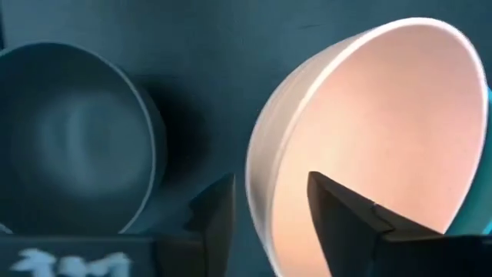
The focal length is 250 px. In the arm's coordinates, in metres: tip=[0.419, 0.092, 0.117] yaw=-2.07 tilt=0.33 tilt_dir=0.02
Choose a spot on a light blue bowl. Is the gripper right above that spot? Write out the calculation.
Light blue bowl: at (472, 222)
Where the gripper would land: (271, 181)
Offset right in the picture ≈ 0.165 m
Offset up in the picture ≈ -0.059 m
Picture right, in the arm's axes = (cos(yaw), sin(yaw)) = (cos(-2.07), sin(-2.07)) = (-0.479, -0.878)
Picture up, in the arm's axes = (-sin(yaw), cos(yaw)) = (0.878, -0.479)
Move = offset right · picture right + offset up · picture up = 0.165 · (-0.479, -0.878) + (-0.059) · (0.878, -0.479) = (-0.131, -0.117) m
Goal = tip + move = (0.419, 0.092) + (-0.131, -0.117) = (0.288, -0.025) m
Length of the move = √((-0.131)² + (-0.117)²) = 0.176 m
Lined up (within 0.02 m)? 0.176 ≥ 0.02, so no
